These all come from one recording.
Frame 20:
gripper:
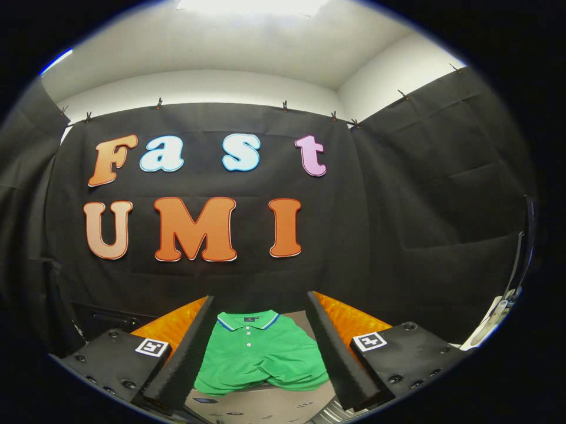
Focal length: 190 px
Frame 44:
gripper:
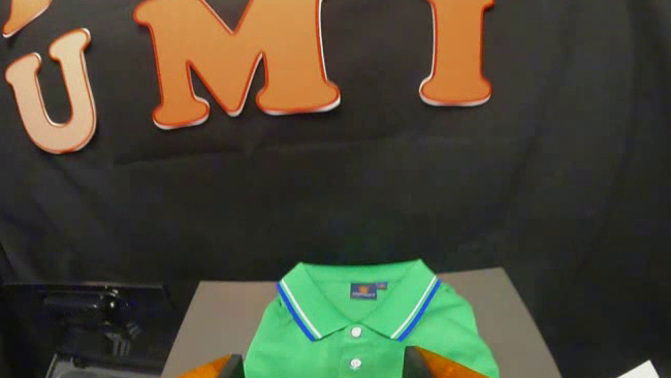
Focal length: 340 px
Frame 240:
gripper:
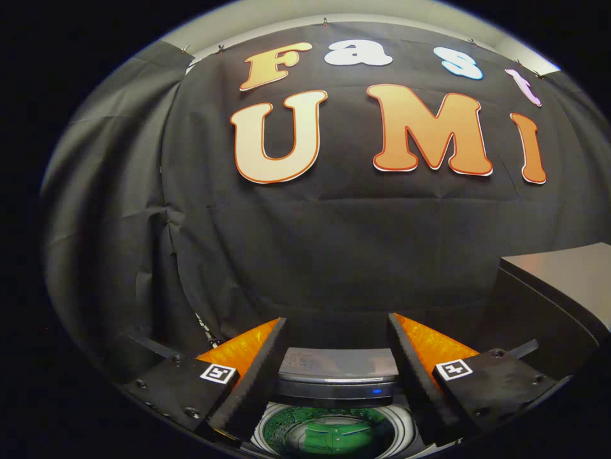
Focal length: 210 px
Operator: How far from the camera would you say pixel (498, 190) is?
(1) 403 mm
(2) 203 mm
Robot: (1)
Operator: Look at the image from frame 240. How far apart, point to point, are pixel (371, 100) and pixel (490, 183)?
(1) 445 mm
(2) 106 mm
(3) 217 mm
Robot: (1)
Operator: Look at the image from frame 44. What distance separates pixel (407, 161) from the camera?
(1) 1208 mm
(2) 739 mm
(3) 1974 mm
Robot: (2)
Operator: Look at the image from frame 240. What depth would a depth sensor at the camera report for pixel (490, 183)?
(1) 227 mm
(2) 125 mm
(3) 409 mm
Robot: (3)
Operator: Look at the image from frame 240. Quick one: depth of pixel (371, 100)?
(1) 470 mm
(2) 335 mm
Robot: (1)
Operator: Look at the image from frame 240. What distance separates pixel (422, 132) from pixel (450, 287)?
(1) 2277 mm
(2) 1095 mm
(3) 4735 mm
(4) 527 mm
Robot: (4)
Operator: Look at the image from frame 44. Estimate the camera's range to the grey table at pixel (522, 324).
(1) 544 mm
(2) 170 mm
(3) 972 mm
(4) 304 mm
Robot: (4)
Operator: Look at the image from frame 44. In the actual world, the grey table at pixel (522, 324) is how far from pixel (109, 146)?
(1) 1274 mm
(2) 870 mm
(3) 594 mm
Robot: (2)
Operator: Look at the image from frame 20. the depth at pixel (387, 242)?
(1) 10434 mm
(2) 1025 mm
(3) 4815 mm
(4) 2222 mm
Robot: (2)
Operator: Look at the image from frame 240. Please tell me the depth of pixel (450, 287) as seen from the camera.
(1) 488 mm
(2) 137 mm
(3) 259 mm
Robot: (1)
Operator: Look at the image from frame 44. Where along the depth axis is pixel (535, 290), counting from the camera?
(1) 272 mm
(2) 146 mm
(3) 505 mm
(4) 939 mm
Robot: (4)
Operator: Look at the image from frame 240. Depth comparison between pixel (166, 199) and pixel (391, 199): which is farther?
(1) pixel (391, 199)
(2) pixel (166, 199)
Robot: (2)
